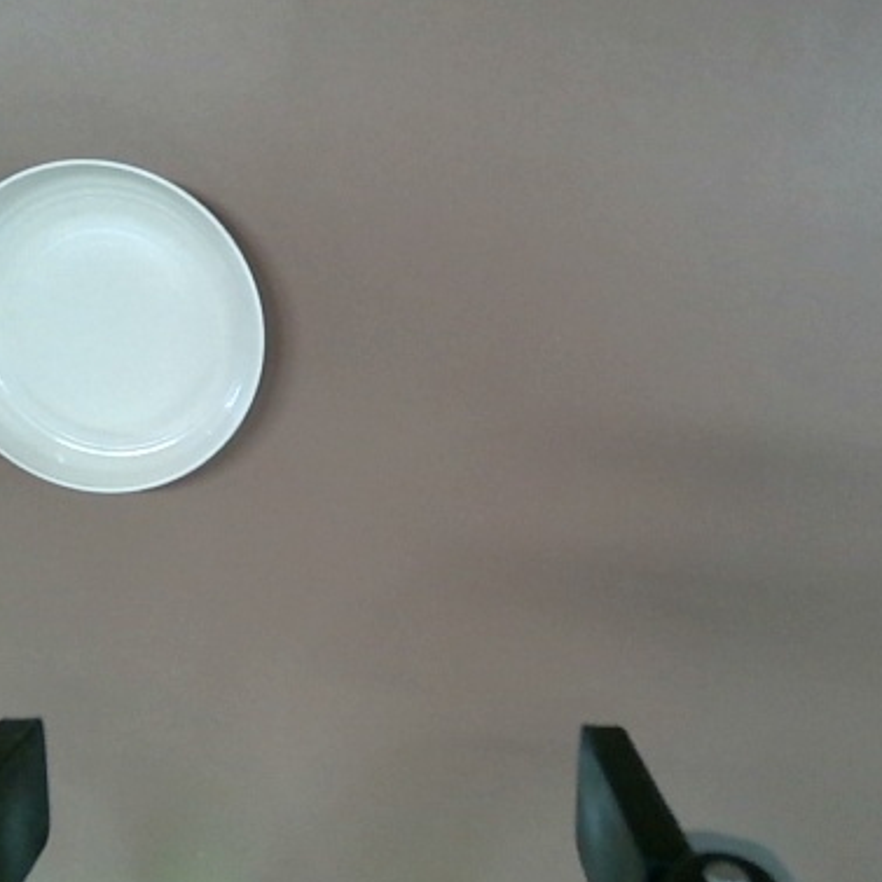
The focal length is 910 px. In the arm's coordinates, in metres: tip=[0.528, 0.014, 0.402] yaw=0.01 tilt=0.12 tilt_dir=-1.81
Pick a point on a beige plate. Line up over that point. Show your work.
Beige plate: pixel (97, 326)
Spot straight below the gripper: (376, 358)
Offset right in the image ≈ -0.170 m
Offset up in the image ≈ 0.022 m
Image right, in the arm's axes = (cos(yaw), sin(yaw)) = (cos(0.01), sin(0.01)) = (1.000, 0.010)
Image up, in the arm's axes = (-sin(yaw), cos(yaw)) = (-0.010, 1.000)
Move = offset right × image right + offset up × image up = -0.170 × (1.000, 0.010) + 0.022 × (-0.010, 1.000) = (-0.170, 0.020) m
New position = tip + move = (0.528, 0.014) + (-0.170, 0.020) = (0.358, 0.034) m
Length of the move = √((-0.170)² + 0.020²) = 0.171 m
Lined up before the move (within 0.02 m)? 0.171 ≥ 0.02, so no
